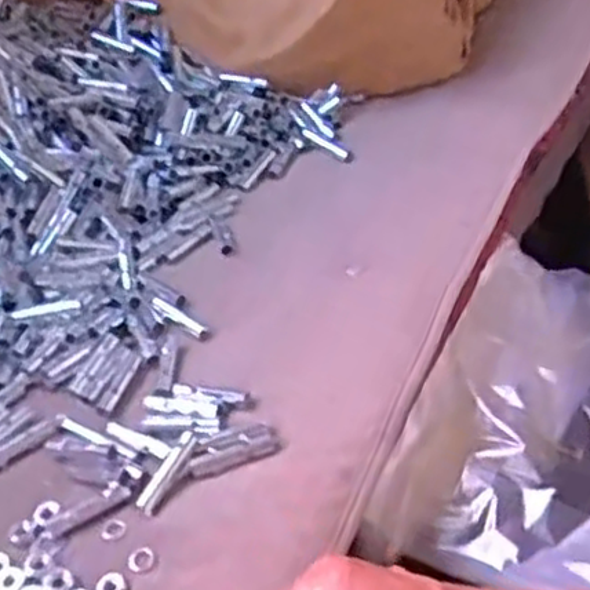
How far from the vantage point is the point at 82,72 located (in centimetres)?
68.8

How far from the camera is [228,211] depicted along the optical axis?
634mm

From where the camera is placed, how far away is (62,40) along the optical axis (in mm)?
703

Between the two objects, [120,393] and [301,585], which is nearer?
[301,585]

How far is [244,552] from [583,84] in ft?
1.72

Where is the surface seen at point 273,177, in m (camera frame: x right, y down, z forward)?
(-0.017, -0.091, 0.664)

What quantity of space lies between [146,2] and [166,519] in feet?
1.55

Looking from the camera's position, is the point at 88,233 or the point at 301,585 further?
the point at 88,233

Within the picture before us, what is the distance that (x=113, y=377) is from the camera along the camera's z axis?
0.51m

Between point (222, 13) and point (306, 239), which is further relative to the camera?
point (222, 13)

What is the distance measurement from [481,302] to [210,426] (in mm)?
192

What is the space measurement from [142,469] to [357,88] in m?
0.41

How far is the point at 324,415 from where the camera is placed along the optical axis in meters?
0.47

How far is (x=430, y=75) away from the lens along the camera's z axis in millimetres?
753

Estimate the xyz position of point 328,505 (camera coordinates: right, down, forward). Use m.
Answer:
(0.016, 0.101, 0.438)

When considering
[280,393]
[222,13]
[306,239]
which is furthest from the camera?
[222,13]

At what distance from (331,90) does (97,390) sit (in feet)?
1.10

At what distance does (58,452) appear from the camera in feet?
1.55

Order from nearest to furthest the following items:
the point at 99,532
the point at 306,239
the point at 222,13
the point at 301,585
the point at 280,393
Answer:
the point at 301,585
the point at 99,532
the point at 280,393
the point at 306,239
the point at 222,13

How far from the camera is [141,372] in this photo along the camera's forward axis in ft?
1.69

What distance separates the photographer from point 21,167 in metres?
0.62

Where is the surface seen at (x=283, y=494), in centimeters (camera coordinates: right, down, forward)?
(-0.6, 9.7, 44.0)

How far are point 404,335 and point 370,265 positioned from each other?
0.07 meters
